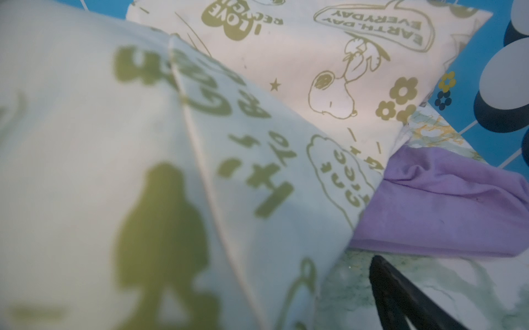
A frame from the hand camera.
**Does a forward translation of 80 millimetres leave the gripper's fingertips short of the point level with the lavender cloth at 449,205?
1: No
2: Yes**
1: No

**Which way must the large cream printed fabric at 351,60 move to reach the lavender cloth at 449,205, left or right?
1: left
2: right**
2: right

